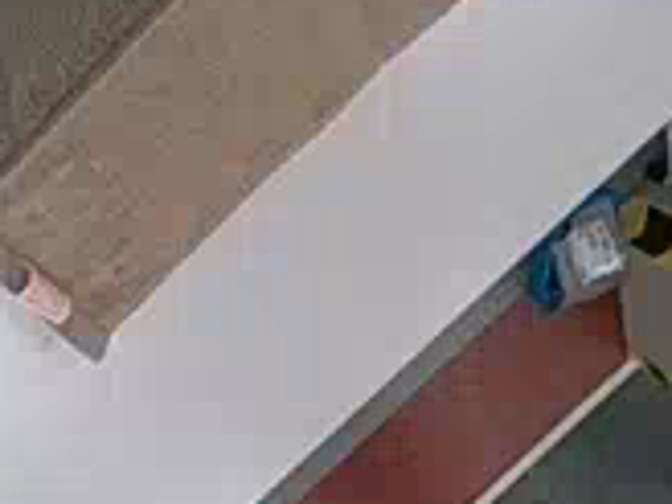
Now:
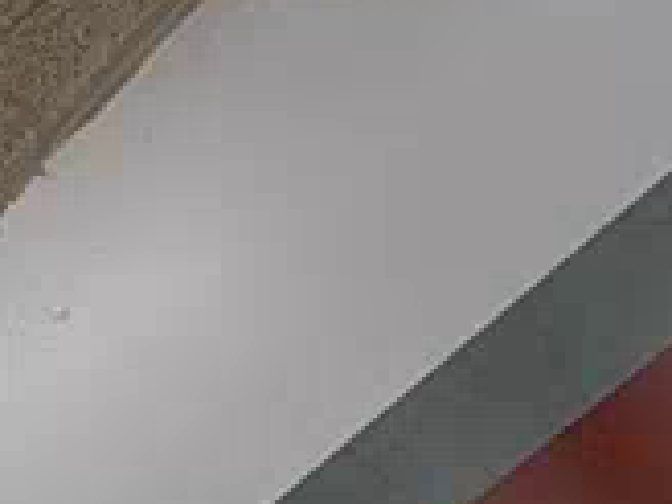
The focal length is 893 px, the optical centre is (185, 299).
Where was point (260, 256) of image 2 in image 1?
[233, 398]
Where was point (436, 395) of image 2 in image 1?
hidden
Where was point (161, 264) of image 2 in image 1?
[182, 408]
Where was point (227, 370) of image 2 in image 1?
[205, 465]
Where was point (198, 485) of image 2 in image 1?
out of view
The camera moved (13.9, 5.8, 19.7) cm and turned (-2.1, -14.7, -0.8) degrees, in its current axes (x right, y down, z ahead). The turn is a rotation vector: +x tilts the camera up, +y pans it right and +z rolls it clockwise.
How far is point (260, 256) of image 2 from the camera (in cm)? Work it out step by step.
Match in image 1: (233, 398)
Lens distortion: small
With the camera's turn undone = (233, 398) rotated by (2.1, 14.7, 0.8) degrees = (469, 371)
Parallax in x = 469 - 260 = 209 px
Pixels from centre = 469 - 185 = 284 px
Depth = (focal length * move right - pixels from centre * move ahead) / parallax = (893 * 13.9 - 284 * 19.7) / 209 = (12412.7 - 5594.8) / 209 = 6817.9 / 209 = 32.6 cm
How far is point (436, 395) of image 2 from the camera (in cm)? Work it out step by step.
Match in image 1: hidden, so can't triangulate
Estimated depth ≈ 176.5 cm
